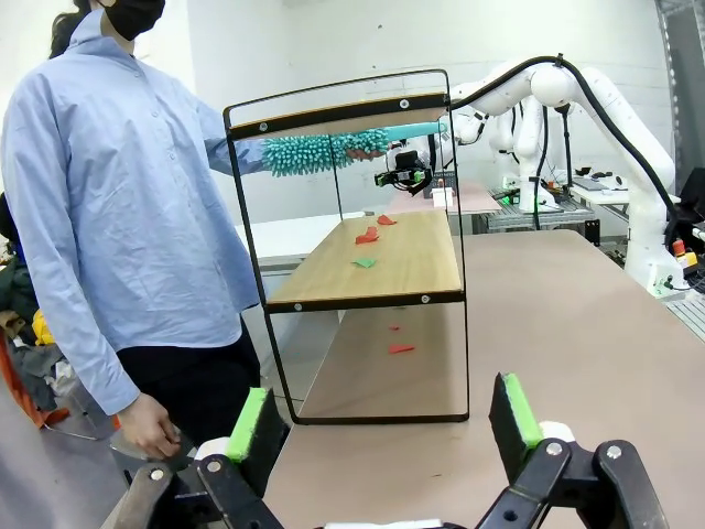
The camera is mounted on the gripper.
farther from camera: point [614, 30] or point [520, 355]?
point [614, 30]

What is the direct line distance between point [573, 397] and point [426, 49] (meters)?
3.510 meters

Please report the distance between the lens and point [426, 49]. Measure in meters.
3.167 meters

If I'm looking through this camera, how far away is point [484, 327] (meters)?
0.612 meters

